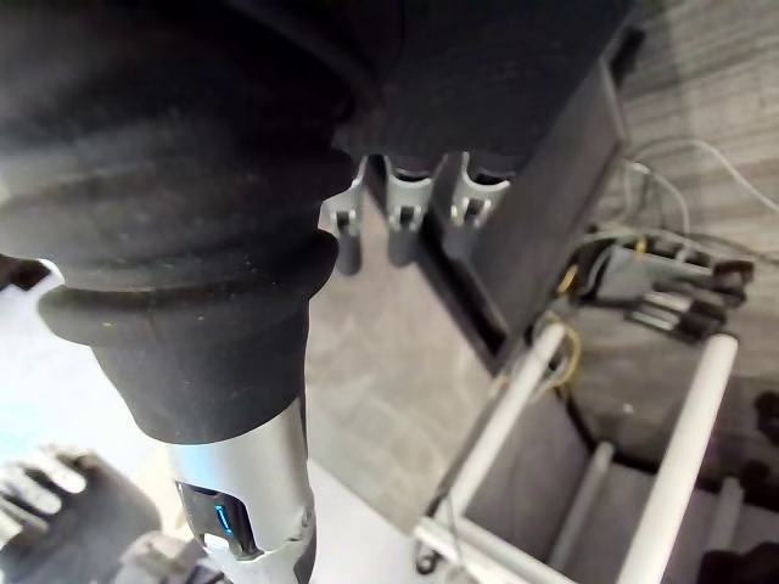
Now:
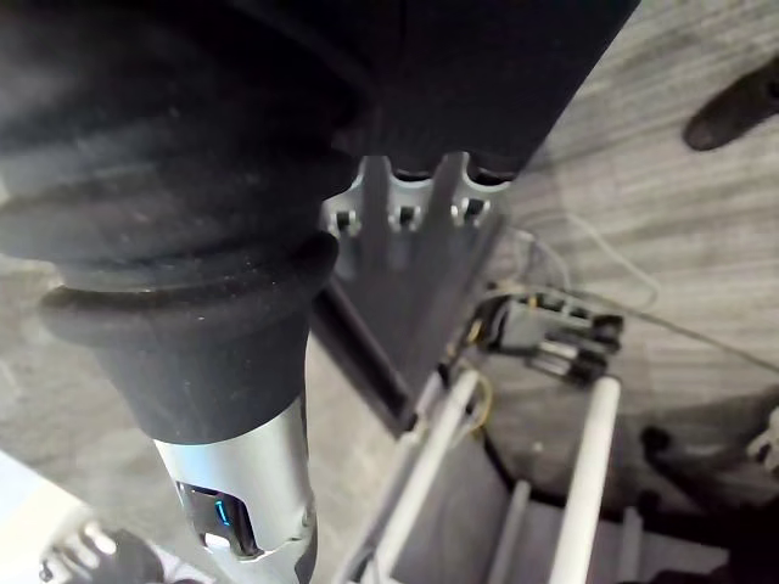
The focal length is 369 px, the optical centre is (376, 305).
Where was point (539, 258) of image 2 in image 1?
[654, 195]
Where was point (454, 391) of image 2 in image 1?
[537, 345]
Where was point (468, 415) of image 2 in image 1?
[551, 371]
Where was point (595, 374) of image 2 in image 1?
[709, 330]
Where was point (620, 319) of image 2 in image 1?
[748, 266]
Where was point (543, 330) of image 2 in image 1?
[650, 279]
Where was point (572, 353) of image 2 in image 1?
[684, 306]
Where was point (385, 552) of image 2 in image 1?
[459, 494]
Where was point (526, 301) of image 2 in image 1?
[633, 245]
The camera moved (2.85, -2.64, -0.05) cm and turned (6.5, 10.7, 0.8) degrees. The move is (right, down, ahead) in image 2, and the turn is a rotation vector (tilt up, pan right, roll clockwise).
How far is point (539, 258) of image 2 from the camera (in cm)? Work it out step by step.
In image 1: (654, 195)
Lens distortion: small
Corrected for the turn = (654, 195) rotated by (-6.5, -10.7, -0.8) degrees = (552, 246)
Disparity in x = 552 − 539 = 13 px
Pixels from centre = 552 − 376 = 176 px
Depth = (focal length × move right − pixels from centre × move ahead) / disparity = (369 × 2.85 − 176 × (-0.05)) / 13 = (1051.65 − (-8.8)) / 13 = 1060.45 / 13 = 81.6 cm
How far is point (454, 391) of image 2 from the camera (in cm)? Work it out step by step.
In image 1: (537, 345)
Lens distortion: small
Corrected for the turn = (537, 345) rotated by (-6.5, -10.7, -0.8) degrees = (463, 383)
Disparity in x = 463 − 454 = 9 px, too small to triangulate
Estimated depth ≈ 110.5 cm
